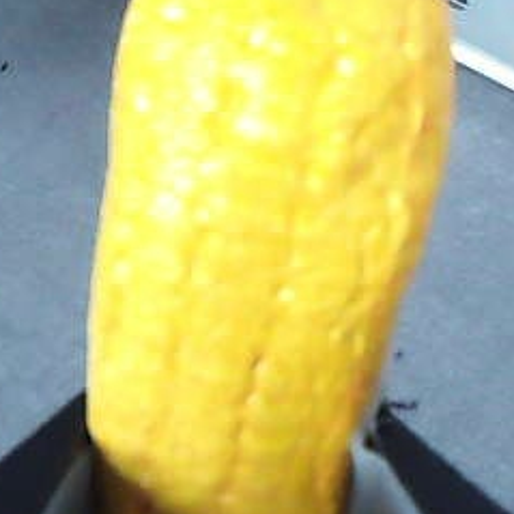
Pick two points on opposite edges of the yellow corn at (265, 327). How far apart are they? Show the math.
Physical size ≈ 3.3 cm
Endpoints: (90, 309), (388, 340)
Apparent size = sqrt((388 - 90)^2 + (340 - 309)^2) = 300 px
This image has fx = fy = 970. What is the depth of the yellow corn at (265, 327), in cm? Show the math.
Depth = focal length * physical size / apparent size = 970 * 3.3 / 300 = 10.7 cm
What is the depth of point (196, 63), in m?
0.10
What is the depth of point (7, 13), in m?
0.52
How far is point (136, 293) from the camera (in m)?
0.10
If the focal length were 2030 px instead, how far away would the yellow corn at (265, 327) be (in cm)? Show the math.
Depth = focal length * physical size / apparent size = 2030 * 3.3 / 300 = 22.3 cm
